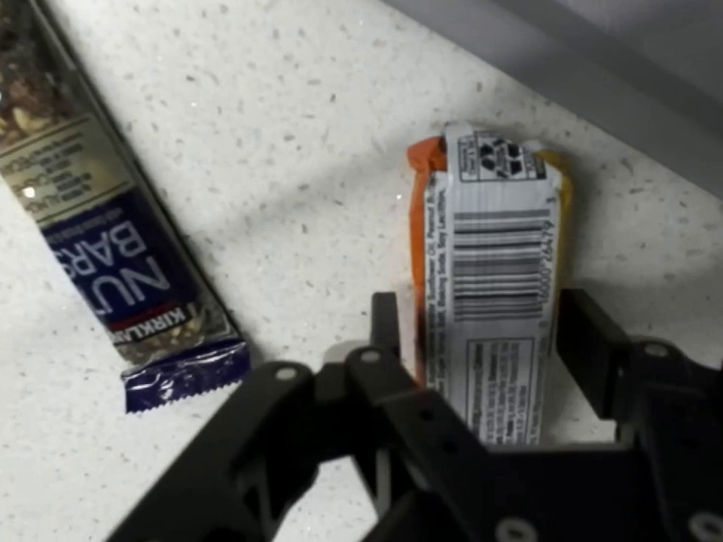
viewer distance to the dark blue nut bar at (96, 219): 0.164 m.
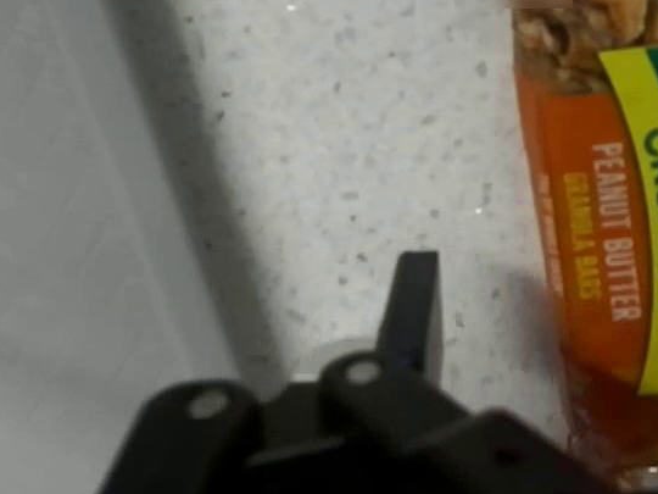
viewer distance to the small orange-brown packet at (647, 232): 0.152 m.
